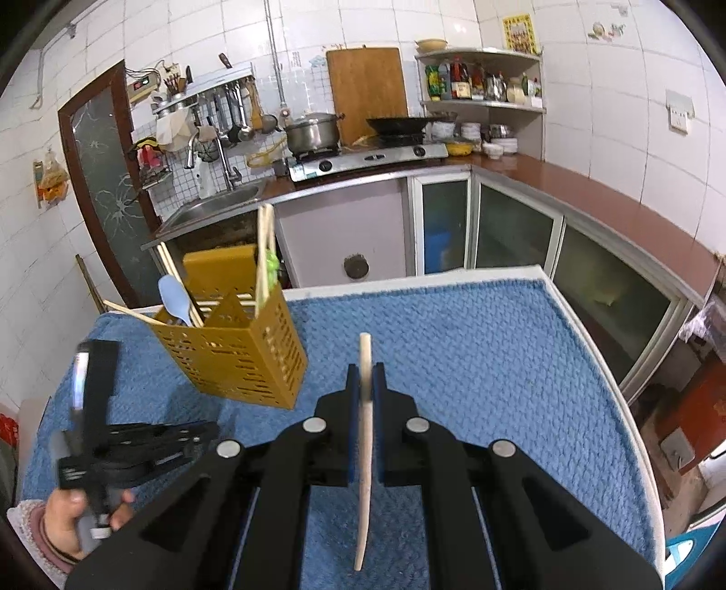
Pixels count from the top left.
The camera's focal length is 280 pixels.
Relative to the camera, is the spot at pixel (330, 127) farther off than the spot at pixel (176, 332)? (Y/N)
Answer: Y
Estimate, in the real 3D scene, the distance from the spot at pixel (223, 111) to the spot at pixel (330, 127). Roughly is fine. Write numbers in words.
Answer: Six hundred forty-four millimetres
How far is the spot at pixel (223, 111) from me, looking through this camera? Roughly is fine. Write numbers in words.
Answer: One thousand ninety-eight millimetres
Is the spot at pixel (159, 179) at less than 2000 millimetres from the camera? (Y/N)
Answer: Y
How much distance separates the camera from the spot at pixel (430, 185)? Roughly is fine. Write numbers in words.
Answer: One thousand one hundred twenty-six millimetres
Along the viewing direction, how far away is the spot at pixel (468, 68)? Roughly is fine. Write numbers in words.
Answer: One thousand one hundred nine millimetres
